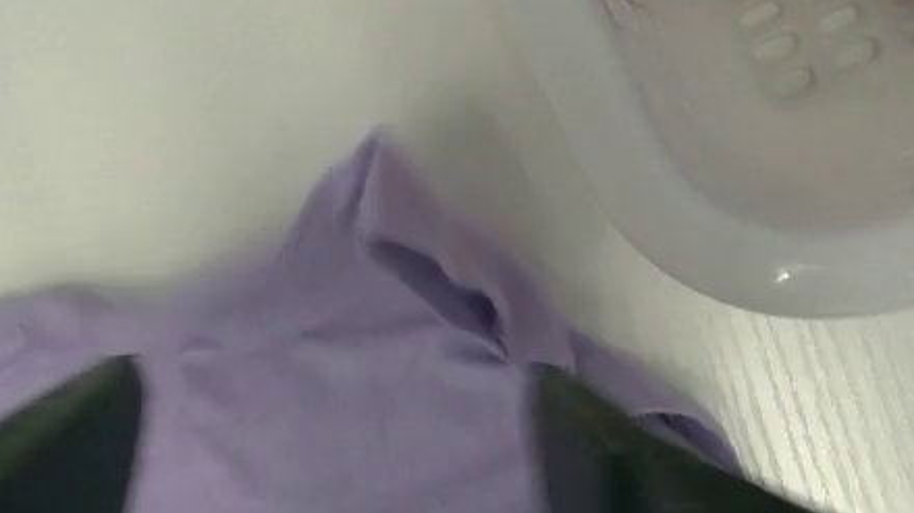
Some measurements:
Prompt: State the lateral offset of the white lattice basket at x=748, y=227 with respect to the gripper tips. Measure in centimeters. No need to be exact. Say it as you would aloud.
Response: Seven centimetres right

